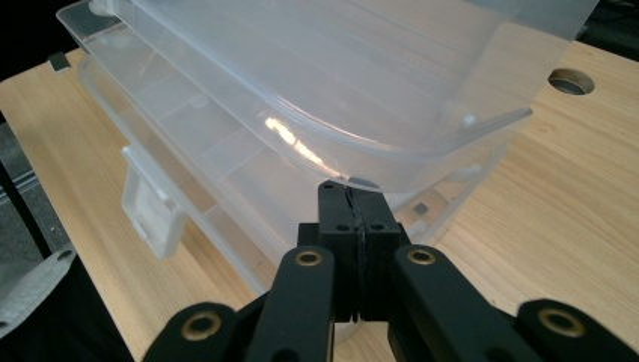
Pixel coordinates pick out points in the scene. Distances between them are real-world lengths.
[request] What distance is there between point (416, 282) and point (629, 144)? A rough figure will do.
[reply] ~397 mm
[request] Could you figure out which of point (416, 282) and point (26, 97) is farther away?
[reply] point (26, 97)
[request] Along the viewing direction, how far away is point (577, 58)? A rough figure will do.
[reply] ~405 mm
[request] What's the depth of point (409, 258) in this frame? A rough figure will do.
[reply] ~71 mm
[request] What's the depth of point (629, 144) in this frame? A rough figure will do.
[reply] ~325 mm
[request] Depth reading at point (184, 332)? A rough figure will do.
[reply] ~53 mm
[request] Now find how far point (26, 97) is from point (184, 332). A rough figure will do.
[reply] ~538 mm
